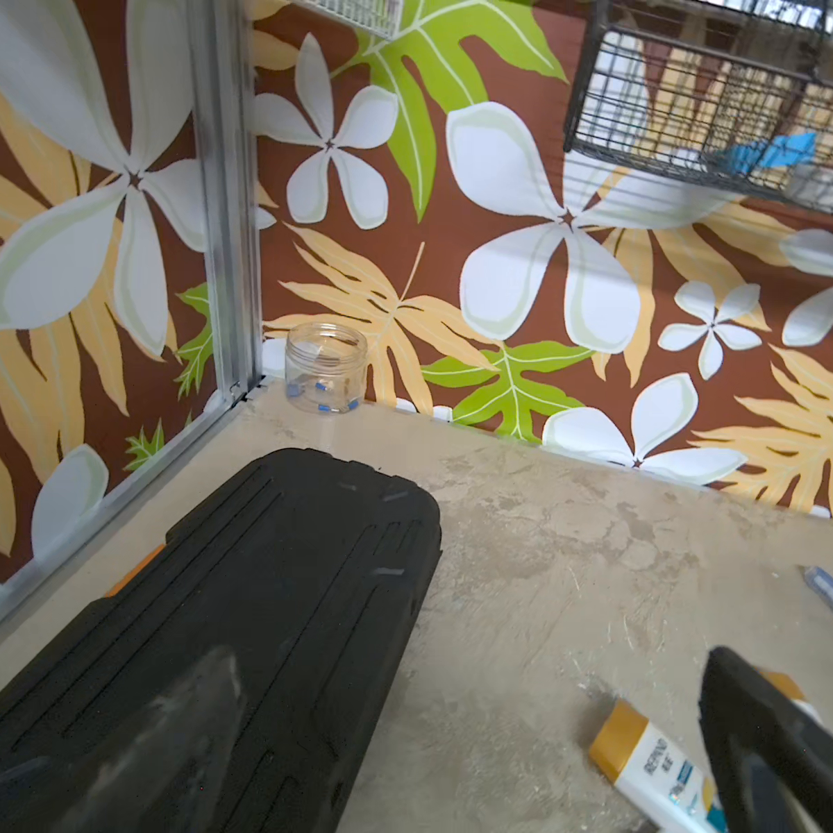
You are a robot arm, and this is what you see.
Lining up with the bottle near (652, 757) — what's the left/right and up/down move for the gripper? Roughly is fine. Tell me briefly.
Adjust 99 millimeters to the right and 185 millimeters down.
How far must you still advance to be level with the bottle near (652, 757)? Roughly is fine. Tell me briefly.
Estimated 86 millimeters.
